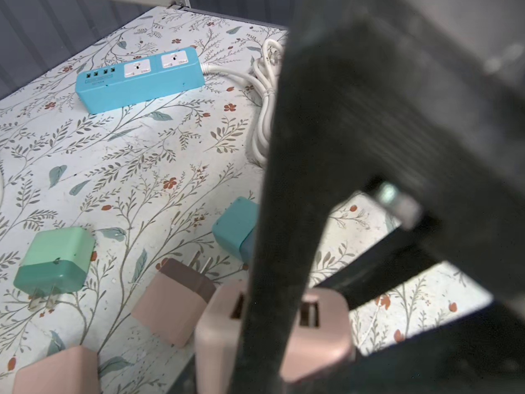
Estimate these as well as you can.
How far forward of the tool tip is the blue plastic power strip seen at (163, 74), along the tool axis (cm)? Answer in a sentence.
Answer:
Along the gripper's pointing direction, the blue plastic power strip seen at (163, 74) lies ahead of the fingertips by 33.9 cm.
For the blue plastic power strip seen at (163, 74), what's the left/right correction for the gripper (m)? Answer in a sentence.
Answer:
To line the gripper up with the blue plastic power strip seen at (163, 74), it needs to move 0.147 m to the left.
